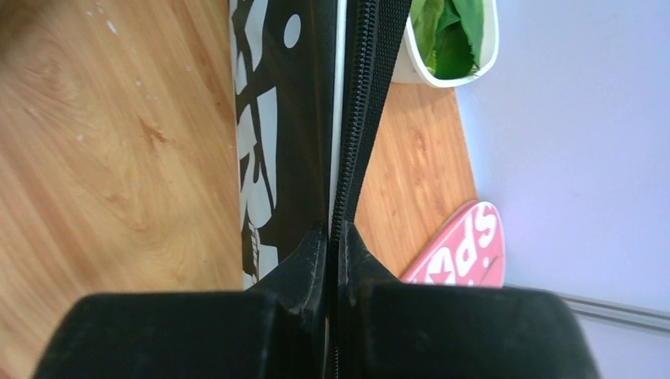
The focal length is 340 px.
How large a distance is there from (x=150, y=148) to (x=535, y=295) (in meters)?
0.263

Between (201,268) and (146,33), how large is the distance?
18.1 cm

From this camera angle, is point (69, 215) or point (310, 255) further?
point (69, 215)

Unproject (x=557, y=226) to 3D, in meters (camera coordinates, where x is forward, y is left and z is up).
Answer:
(0.620, -0.417, -0.071)

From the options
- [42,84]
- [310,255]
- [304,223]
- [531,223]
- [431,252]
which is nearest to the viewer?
[310,255]

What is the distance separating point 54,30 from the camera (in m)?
0.206

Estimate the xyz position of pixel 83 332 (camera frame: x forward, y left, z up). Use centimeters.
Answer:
(3.2, 2.4, -1.4)

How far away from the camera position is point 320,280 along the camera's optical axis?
86 mm

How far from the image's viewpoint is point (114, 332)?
0.032m

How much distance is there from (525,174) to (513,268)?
0.744 feet

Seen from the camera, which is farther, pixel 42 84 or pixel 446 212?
pixel 446 212

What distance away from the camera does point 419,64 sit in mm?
358

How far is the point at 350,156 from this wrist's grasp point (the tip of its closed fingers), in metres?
0.048

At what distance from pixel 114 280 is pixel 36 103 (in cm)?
12.0

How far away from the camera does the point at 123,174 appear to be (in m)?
0.232

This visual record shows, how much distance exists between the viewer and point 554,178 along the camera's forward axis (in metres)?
0.587

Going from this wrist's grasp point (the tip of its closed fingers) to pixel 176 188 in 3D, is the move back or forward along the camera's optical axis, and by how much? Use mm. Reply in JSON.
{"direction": "forward", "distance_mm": 108}

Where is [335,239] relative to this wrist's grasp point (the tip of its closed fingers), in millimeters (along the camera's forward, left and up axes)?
(-34, -7, 0)

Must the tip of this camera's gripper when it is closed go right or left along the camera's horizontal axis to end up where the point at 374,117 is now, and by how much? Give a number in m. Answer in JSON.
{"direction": "right", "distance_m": 0.020}

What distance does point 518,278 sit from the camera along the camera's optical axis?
2.379ft

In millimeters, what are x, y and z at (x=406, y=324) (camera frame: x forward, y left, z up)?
(32, -7, -13)

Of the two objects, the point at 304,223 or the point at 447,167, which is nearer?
the point at 304,223

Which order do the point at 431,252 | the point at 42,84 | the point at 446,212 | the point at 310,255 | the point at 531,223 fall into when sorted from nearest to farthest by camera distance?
1. the point at 310,255
2. the point at 42,84
3. the point at 431,252
4. the point at 446,212
5. the point at 531,223

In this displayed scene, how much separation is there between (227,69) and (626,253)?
68.6cm

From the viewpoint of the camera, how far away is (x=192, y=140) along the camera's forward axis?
10.49 inches

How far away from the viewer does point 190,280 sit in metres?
0.265

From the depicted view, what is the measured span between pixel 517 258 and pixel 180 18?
0.728 m
